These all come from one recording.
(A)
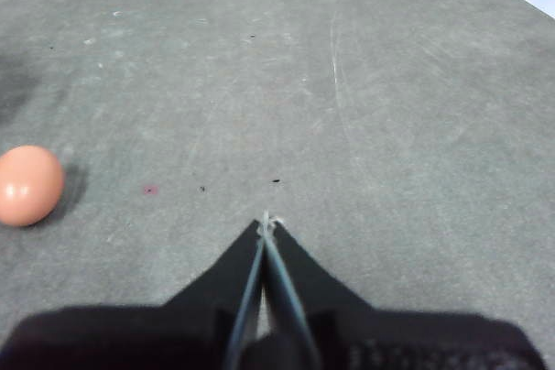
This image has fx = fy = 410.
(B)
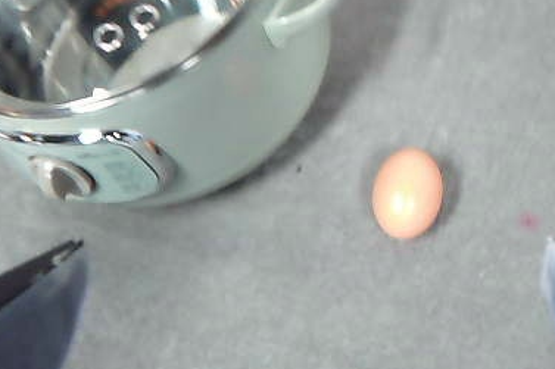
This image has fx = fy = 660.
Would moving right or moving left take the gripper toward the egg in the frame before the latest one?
Left
